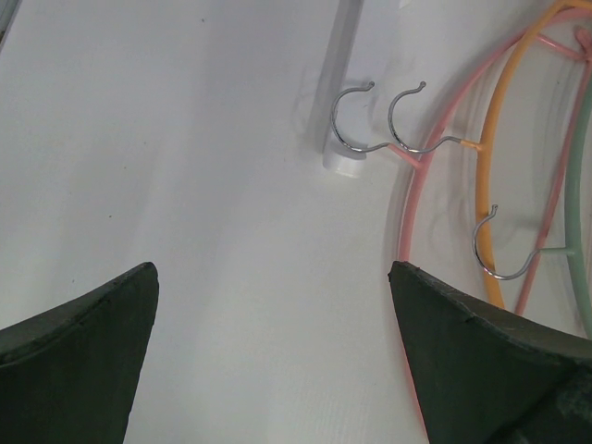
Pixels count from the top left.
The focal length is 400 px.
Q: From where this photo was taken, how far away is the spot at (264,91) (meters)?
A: The spot at (264,91) sits about 0.319 m away.
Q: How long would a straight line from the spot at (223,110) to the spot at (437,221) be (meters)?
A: 0.189 m or so.
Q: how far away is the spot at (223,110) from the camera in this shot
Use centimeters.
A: Depth: 31.2 cm.
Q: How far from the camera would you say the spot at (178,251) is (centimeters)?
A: I'd estimate 28.9 cm.
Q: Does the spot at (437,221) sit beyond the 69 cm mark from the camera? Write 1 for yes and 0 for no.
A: 0
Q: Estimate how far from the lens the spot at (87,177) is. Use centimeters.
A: Approximately 29.1 cm.
